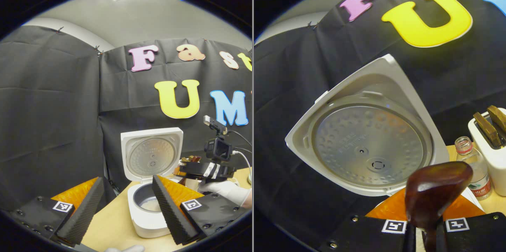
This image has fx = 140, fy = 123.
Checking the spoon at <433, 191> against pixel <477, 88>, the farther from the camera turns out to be pixel <477, 88>.
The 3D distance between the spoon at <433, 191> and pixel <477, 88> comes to 468 mm.
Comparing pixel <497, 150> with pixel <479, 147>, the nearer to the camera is pixel <497, 150>.
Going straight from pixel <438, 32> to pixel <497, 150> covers 456 mm.
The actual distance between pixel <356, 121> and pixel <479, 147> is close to 241 mm.
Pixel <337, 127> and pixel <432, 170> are 150 mm apart.
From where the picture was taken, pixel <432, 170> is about 59 mm away.
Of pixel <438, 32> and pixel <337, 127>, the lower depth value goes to pixel <337, 127>.
